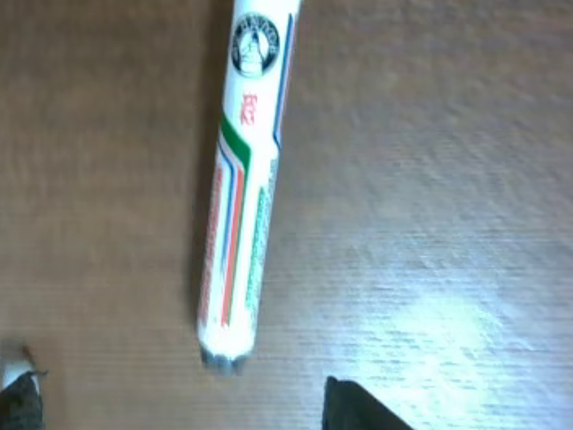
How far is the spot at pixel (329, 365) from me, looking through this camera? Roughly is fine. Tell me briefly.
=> About 169 millimetres from the camera.
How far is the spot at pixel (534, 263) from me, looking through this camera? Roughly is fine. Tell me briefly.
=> About 163 millimetres from the camera.
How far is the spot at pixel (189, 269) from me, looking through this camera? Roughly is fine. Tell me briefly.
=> About 153 millimetres from the camera.
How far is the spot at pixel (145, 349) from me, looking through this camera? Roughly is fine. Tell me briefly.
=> About 160 millimetres from the camera.
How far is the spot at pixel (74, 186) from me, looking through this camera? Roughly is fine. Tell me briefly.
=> About 140 millimetres from the camera.
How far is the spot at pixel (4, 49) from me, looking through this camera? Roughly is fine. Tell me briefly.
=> About 125 millimetres from the camera.
